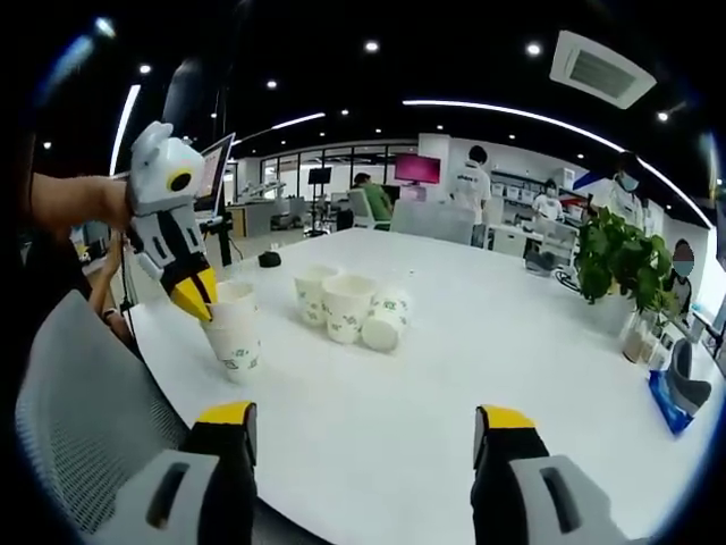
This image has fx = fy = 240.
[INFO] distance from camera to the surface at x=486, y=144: 3761 millimeters
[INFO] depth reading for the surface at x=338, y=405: 242 millimeters
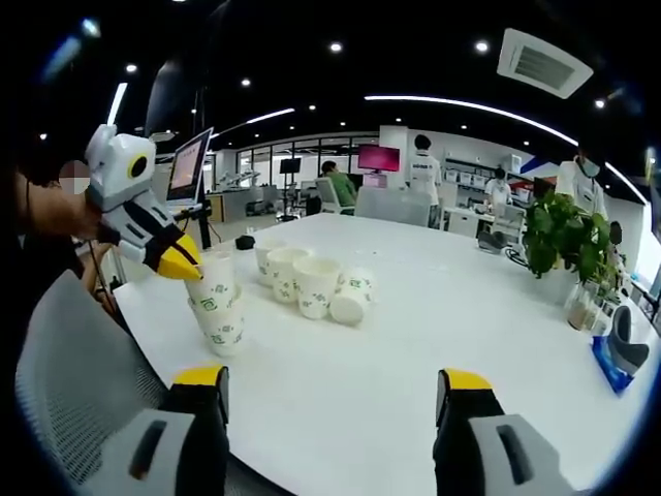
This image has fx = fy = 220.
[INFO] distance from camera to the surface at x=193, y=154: 541 millimeters
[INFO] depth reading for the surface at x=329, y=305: 334 millimeters
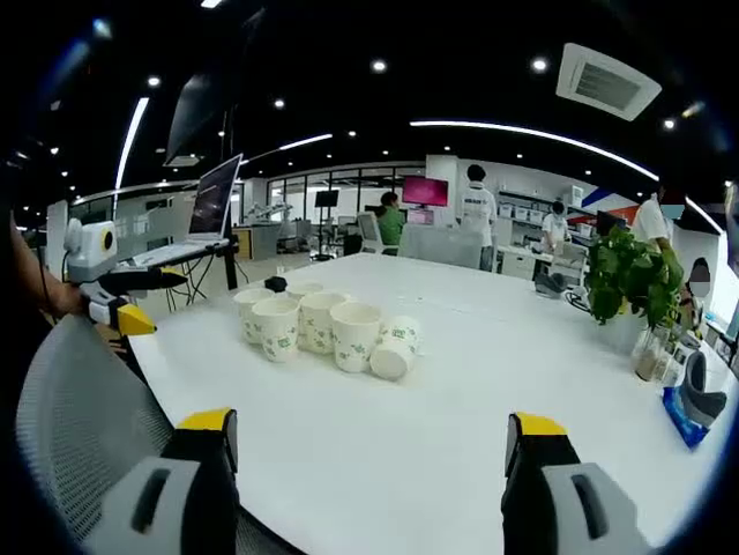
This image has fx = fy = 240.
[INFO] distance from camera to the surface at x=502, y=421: 243 millimeters
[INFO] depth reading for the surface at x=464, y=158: 4197 millimeters
